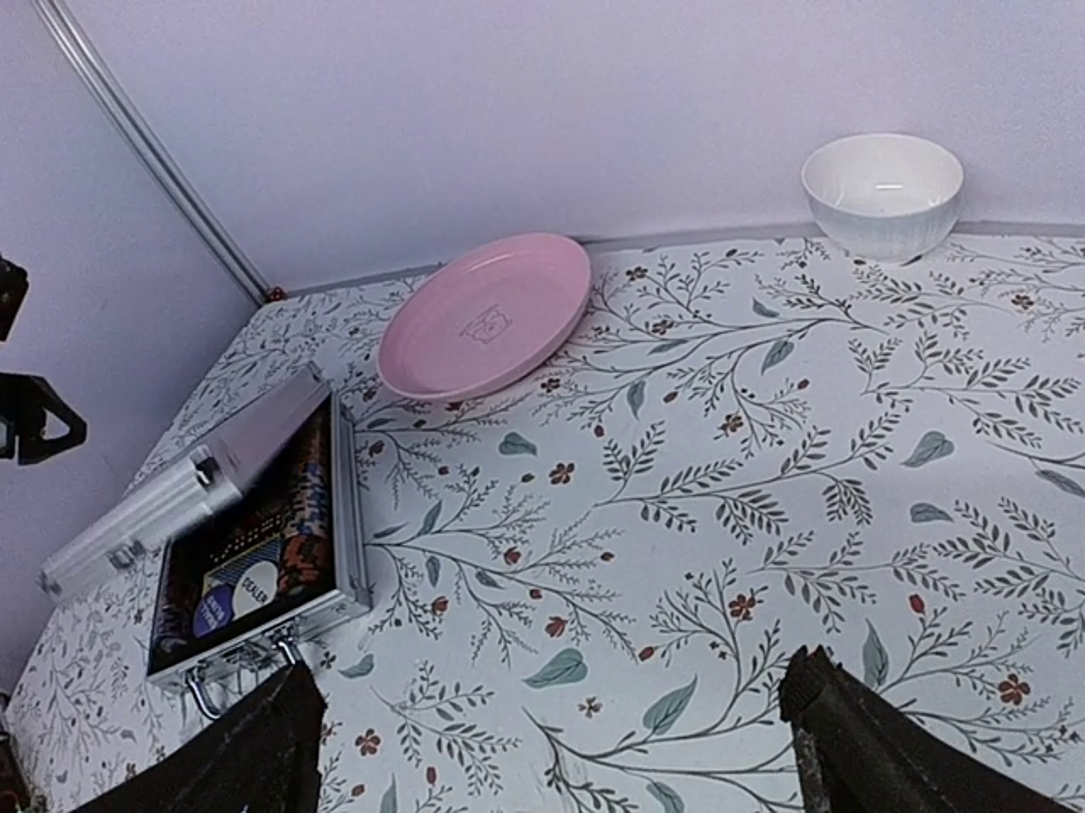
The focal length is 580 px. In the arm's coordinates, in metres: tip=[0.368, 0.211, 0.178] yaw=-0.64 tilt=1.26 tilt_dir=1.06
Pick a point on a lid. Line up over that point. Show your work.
Lid: at (153, 508)
Where the gripper would land: (707, 784)
Error right in the image ≈ -0.284 m
Error up in the image ≈ 0.140 m
Image right, in the arm's axes = (cos(yaw), sin(yaw)) = (cos(-0.64), sin(-0.64)) = (0.802, -0.597)
Image up, in the arm's axes = (-sin(yaw), cos(yaw)) = (0.597, 0.802)
Move = error right · image right + error up · image up = -0.284 · (0.802, -0.597) + 0.140 · (0.597, 0.802) = (-0.144, 0.282) m
New position = tip + move = (0.368, 0.211) + (-0.144, 0.282) = (0.224, 0.493) m
Distance to move = √((-0.144)² + 0.282²) = 0.317 m
Lined up before the move (within 0.02 m)? 0.317 ≥ 0.02, so no
